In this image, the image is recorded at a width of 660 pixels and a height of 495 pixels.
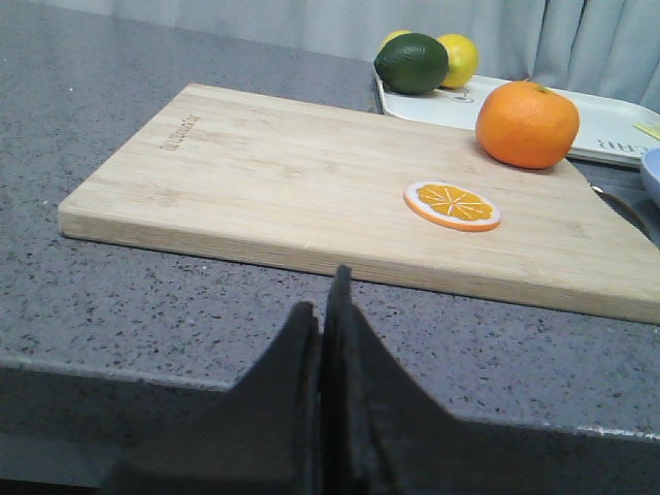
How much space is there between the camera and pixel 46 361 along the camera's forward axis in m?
0.181

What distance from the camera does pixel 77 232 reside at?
24.5 cm

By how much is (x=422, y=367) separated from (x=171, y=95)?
0.359 meters

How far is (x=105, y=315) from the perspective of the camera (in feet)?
0.676

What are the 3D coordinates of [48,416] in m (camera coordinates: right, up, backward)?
(-0.102, -0.069, -0.184)

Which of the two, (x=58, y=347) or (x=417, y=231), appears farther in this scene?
(x=417, y=231)

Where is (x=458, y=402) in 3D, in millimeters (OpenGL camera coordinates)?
(49, -68, -195)

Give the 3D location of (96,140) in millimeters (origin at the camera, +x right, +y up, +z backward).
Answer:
(-162, 58, -351)

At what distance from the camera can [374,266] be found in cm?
25.0

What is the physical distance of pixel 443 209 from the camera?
11.60 inches

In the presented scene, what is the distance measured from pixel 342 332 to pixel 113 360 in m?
0.120

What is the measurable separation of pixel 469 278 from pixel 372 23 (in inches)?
22.39

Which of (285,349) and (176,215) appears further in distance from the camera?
(176,215)

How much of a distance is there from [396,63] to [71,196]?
0.405 meters

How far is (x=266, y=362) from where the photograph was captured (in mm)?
91

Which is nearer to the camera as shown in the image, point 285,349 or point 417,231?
point 285,349

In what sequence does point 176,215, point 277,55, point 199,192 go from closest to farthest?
point 176,215 → point 199,192 → point 277,55

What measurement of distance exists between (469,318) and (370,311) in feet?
0.160

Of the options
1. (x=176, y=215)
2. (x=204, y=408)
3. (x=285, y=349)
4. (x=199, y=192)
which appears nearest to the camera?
(x=285, y=349)

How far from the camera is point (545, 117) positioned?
36.6cm

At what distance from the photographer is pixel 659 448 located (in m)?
0.197

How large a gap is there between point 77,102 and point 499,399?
0.379 metres

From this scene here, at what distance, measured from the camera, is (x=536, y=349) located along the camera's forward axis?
0.756 ft
